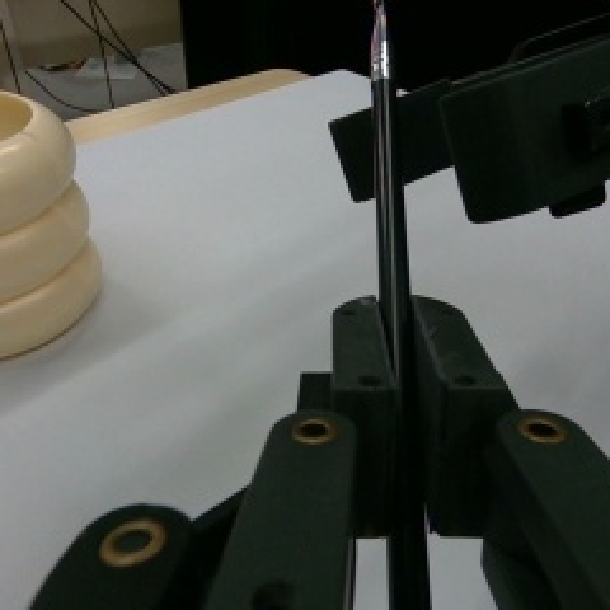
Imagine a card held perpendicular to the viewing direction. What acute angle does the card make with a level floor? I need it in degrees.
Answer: about 50 deg
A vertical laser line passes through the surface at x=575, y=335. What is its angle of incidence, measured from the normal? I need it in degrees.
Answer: about 0 deg
